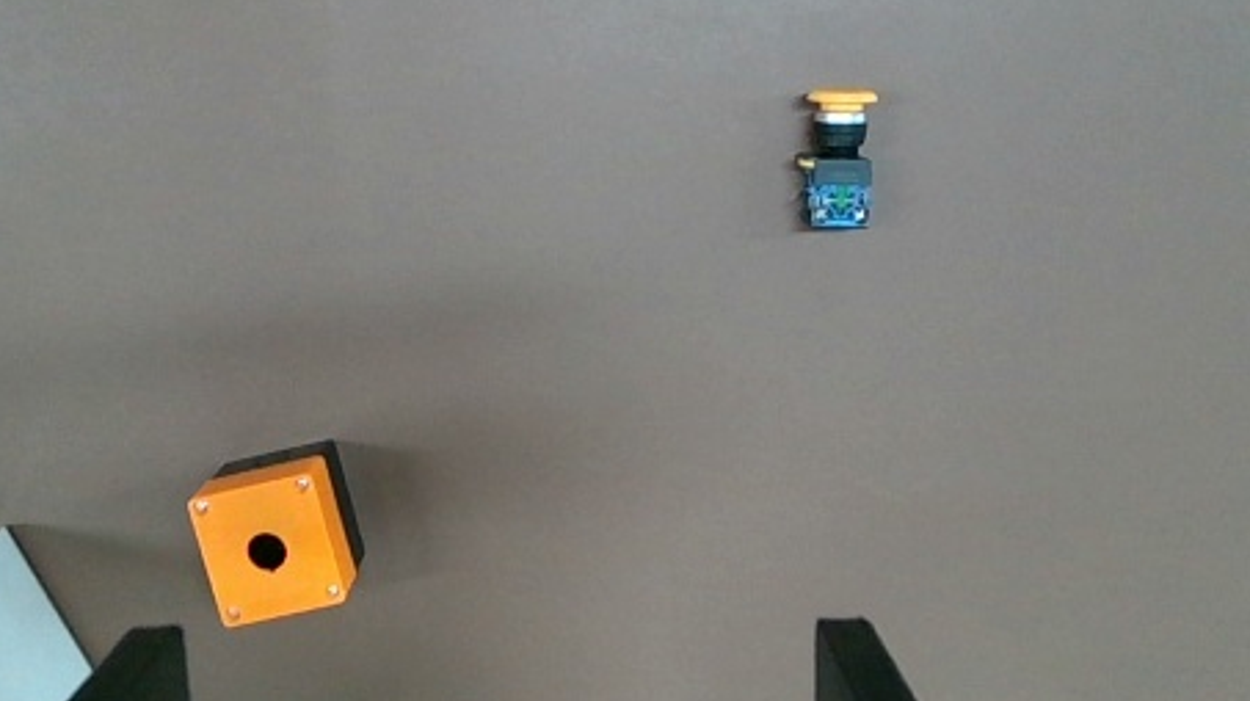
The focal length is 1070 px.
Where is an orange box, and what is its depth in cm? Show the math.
Location: (274, 522)
Edges: (201, 554), (354, 516)
Apparent span = sqrt((354 - 201)^2 + (554 - 516)^2) = 158 px
Real span: about 8.6 cm
Depth = focal length * real span / apparent span = 1070 * 8.6 / 158 = 58.2 cm
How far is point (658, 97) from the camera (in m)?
0.620
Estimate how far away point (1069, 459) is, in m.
0.651
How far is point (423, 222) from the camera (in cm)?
63.0
